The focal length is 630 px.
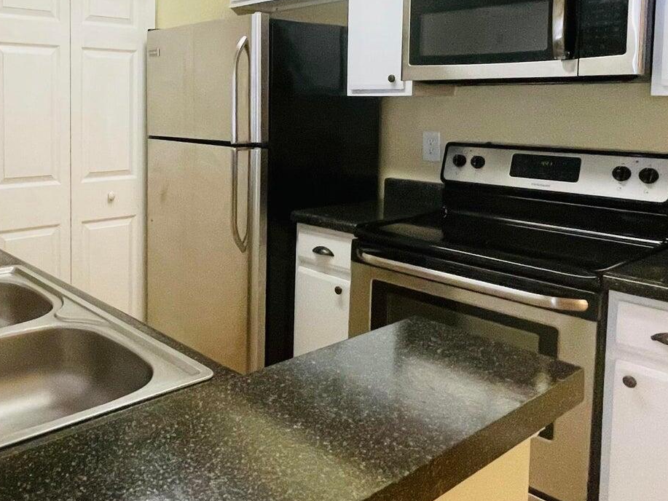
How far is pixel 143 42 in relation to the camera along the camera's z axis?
2.71 metres

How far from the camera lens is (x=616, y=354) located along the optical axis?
1.90m

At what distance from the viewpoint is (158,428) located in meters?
0.64

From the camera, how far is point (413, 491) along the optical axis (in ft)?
2.09

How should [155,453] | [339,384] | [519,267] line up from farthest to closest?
[519,267]
[339,384]
[155,453]

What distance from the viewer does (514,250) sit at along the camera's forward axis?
2.09 m

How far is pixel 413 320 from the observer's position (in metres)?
1.02

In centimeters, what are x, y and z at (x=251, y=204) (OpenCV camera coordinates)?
(-33, -19, 243)

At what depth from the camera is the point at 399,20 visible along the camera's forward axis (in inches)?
93.2

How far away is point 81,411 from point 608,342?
1387 millimetres

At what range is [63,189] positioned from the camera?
2559 millimetres

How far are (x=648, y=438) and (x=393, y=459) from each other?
4.77ft

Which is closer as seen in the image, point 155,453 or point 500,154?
point 155,453

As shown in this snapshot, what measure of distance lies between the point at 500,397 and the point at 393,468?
230 millimetres

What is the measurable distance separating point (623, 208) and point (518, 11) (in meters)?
0.71

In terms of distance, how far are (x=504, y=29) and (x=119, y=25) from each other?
1598 mm

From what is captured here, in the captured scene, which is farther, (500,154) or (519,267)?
(500,154)

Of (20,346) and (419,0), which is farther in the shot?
(419,0)

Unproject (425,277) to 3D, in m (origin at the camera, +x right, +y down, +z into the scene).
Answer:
(0.25, 0.06, 2.12)

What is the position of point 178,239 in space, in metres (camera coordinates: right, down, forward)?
(-0.69, -0.05, 2.71)

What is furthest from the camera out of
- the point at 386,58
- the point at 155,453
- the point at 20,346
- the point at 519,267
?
the point at 386,58

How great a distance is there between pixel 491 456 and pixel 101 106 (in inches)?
93.1

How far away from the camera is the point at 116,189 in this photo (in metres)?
2.76
